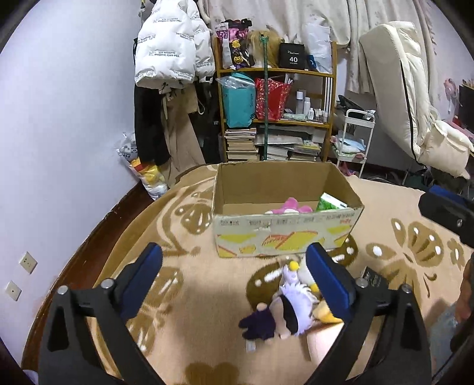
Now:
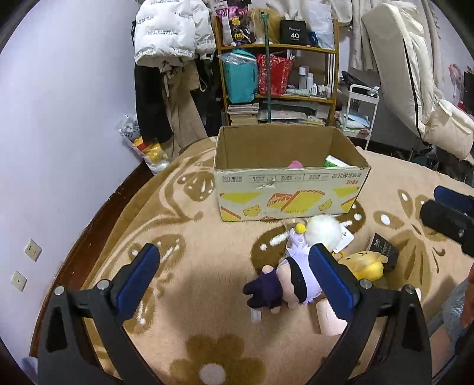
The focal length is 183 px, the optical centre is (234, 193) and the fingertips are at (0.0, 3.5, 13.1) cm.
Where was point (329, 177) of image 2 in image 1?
[323, 219]
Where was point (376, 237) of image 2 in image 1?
[367, 271]
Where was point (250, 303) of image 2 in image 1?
[245, 335]
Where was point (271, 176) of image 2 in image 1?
[267, 221]
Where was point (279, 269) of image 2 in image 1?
[272, 305]
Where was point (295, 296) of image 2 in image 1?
[287, 329]
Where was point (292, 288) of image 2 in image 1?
[284, 322]
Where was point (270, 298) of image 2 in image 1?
[264, 331]
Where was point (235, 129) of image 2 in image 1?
[233, 166]
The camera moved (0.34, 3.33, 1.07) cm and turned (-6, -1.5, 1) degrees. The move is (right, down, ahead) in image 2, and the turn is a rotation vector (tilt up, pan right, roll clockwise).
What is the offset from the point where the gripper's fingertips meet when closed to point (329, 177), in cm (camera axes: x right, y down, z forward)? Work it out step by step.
In image 1: (323, 219)
Lens distortion: too large to triangulate
Depth by eye: about 23.9 cm
Right of the camera: about 13.8 cm
Down from the camera: about -2.4 cm
From the fingertips = (right, down, depth) - fingertips = (13.8, -2.4, 23.9) - (0.0, 3.5, 13.1) = (13.8, -5.9, 10.8) cm
If I closed now, would that point be between the fingertips? no
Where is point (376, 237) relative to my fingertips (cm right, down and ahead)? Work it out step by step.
In image 1: (367, 271)
Lens distortion: too large to triangulate
Depth by eye: about 23.5 cm
Right of the camera: about 24.2 cm
Down from the camera: about 7.6 cm
From the fingertips = (right, down, depth) - fingertips = (24.2, 7.6, 23.5) - (0.0, 3.5, 13.1) = (24.2, 4.1, 10.4) cm
If I closed now, would that point be between the fingertips? no
